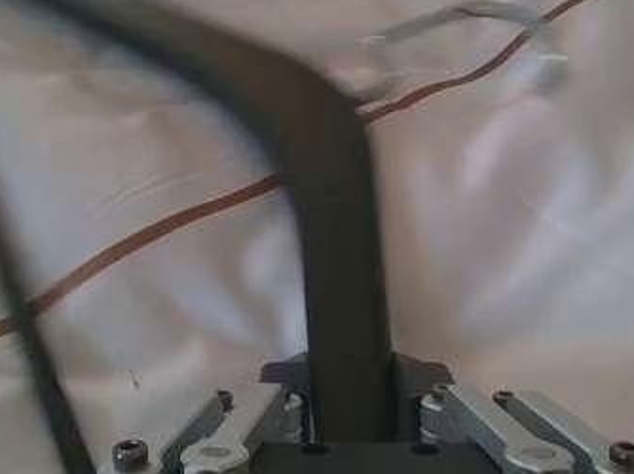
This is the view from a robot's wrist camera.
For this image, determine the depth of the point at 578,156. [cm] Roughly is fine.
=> 28 cm.
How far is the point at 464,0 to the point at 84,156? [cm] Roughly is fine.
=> 18 cm.
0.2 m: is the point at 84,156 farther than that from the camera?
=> Yes.
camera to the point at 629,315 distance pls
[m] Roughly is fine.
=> 0.25 m.
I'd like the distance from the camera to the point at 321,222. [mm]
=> 232 mm.
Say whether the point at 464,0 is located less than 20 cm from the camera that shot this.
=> No.
